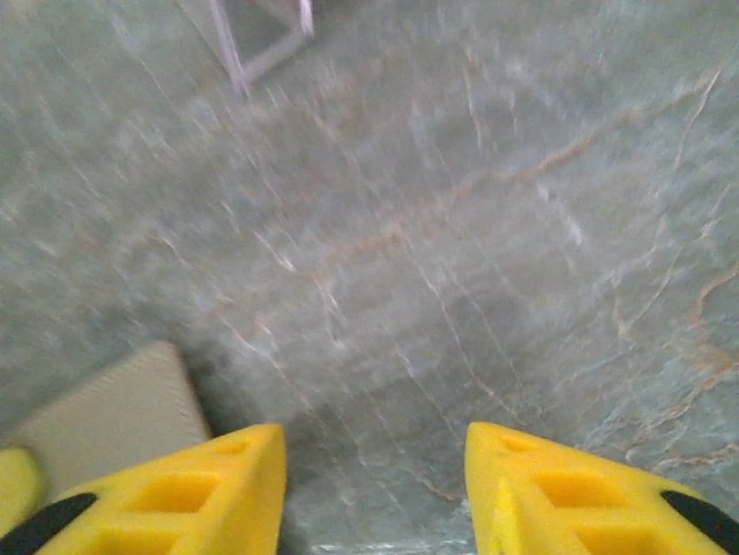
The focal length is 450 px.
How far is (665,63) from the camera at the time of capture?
0.431 feet

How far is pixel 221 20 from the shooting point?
0.165m

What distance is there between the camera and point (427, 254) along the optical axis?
140mm

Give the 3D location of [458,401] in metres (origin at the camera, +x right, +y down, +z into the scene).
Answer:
(0.025, 0.038, 0.133)

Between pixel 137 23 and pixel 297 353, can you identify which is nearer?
pixel 297 353

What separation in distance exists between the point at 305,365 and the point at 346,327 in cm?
1.8

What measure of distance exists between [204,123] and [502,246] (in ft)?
0.371

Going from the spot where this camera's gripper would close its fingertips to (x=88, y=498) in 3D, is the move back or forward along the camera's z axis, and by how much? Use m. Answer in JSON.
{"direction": "back", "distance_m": 0.030}

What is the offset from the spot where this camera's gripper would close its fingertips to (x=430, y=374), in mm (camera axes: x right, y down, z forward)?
(16, -5, 42)

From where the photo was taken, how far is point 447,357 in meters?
0.135

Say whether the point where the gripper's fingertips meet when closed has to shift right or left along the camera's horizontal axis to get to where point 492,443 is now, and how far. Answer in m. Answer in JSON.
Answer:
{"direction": "right", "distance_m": 0.020}

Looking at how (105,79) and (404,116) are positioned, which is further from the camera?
(105,79)

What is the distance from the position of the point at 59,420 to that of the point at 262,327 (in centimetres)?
7.9

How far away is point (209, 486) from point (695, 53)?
165 millimetres

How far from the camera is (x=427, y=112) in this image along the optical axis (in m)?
0.145

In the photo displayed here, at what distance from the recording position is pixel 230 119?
16.0 cm

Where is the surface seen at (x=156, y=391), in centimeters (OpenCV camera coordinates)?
(-7.2, 3.9, 14.9)

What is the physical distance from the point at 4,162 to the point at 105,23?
6.9 cm

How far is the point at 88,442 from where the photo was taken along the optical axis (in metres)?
0.150

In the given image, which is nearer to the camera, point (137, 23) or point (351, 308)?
point (351, 308)

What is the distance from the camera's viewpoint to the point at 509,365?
0.131 meters

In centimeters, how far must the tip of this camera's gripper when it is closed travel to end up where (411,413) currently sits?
4.4

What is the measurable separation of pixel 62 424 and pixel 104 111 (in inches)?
4.56

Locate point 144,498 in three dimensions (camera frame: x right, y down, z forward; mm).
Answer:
(-34, 34, 67)

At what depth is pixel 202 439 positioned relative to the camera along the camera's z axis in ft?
0.467
